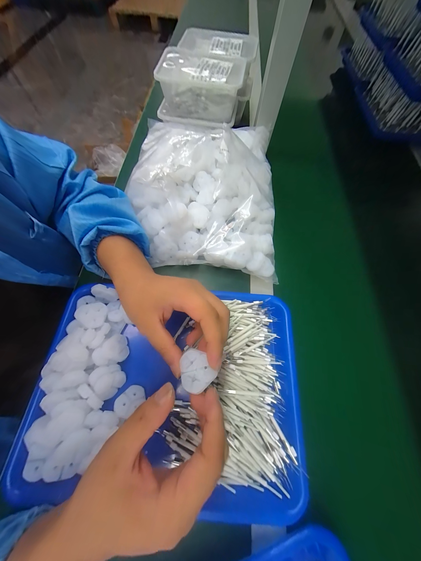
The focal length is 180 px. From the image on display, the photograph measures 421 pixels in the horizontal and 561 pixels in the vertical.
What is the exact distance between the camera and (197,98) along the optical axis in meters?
0.349

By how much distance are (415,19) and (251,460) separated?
100.7 cm

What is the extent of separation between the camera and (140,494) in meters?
0.123

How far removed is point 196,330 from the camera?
0.226 m

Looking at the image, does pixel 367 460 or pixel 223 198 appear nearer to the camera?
pixel 223 198

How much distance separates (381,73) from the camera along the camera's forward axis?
0.512m

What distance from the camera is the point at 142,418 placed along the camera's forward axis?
0.444ft

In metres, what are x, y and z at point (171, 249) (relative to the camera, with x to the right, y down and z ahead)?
(-0.067, -0.054, 0.306)

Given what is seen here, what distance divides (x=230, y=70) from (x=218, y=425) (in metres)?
0.565

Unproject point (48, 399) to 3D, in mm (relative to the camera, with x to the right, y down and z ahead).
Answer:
(-188, 138, 205)

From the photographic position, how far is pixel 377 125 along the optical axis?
50.5 cm

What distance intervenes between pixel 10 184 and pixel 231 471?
0.410m

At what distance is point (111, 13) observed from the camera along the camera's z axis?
153.1 cm

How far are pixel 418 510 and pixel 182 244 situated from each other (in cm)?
85.4

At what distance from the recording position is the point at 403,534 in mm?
421

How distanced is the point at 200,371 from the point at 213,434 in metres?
0.047

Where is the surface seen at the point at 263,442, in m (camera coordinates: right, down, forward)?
(0.067, 0.204, 0.223)

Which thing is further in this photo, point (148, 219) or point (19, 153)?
point (148, 219)

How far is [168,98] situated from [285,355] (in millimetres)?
509

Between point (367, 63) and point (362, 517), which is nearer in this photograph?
point (362, 517)

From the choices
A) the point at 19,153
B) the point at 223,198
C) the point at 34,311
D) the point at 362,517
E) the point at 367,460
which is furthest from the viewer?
the point at 367,460

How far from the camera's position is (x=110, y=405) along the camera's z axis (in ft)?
0.723

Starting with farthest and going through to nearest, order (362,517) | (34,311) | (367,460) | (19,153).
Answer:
(367,460) > (362,517) > (34,311) > (19,153)
